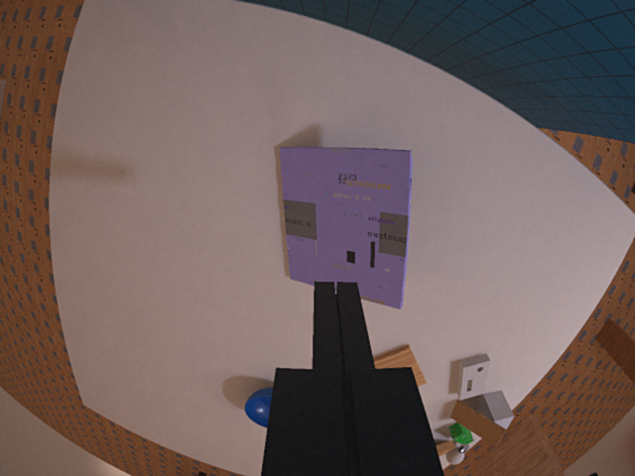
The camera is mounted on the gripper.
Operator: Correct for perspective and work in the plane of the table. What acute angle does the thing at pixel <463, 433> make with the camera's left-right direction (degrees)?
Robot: 44
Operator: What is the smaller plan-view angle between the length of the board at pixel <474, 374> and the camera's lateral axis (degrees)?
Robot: 77
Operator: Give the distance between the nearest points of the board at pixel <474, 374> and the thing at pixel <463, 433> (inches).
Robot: 3.6
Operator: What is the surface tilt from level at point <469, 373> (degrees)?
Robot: 0
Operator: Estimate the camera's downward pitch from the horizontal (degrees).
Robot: 68
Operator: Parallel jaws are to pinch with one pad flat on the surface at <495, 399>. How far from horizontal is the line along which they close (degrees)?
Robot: 0
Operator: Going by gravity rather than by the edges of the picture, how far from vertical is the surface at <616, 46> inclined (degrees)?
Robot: 0
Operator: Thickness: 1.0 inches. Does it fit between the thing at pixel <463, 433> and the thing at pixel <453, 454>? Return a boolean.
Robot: False
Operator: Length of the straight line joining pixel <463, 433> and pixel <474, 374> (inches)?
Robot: 6.0
